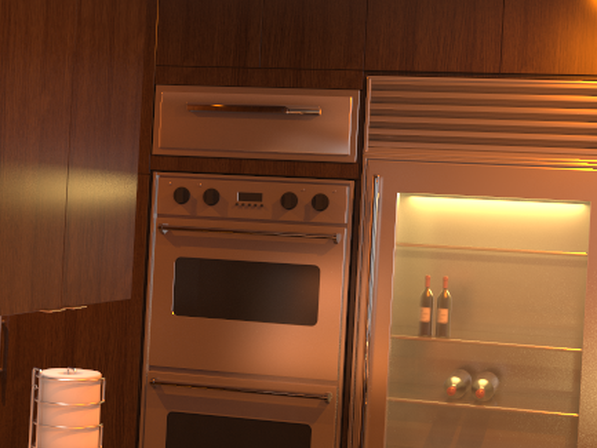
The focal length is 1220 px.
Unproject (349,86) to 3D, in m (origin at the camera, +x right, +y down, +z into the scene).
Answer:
(0.18, -0.49, 4.35)

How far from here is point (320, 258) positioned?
4.35 meters

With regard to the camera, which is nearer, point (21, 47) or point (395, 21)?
point (21, 47)

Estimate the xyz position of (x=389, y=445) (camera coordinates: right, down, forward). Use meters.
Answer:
(0.32, 0.78, 4.30)

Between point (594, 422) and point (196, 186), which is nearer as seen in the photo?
point (594, 422)

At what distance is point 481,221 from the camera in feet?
13.9

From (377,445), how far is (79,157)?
1.91 m

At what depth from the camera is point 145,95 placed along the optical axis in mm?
4522

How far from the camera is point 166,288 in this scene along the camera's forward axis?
177 inches

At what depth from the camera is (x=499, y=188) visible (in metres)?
4.20

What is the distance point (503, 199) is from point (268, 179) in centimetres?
84

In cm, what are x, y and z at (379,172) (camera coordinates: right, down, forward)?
(28, -18, 430)

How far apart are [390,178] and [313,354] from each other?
684 mm

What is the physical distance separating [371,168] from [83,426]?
1.76m

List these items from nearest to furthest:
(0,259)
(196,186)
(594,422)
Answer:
(0,259), (594,422), (196,186)

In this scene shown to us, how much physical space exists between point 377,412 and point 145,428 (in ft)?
2.85

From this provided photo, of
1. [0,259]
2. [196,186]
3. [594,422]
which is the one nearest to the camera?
[0,259]

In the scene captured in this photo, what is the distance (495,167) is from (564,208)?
0.89ft

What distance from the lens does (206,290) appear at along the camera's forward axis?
175 inches

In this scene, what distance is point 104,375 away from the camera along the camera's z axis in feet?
14.9

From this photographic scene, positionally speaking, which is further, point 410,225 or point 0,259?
point 410,225

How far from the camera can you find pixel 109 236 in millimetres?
3015

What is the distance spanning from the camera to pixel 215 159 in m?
4.46
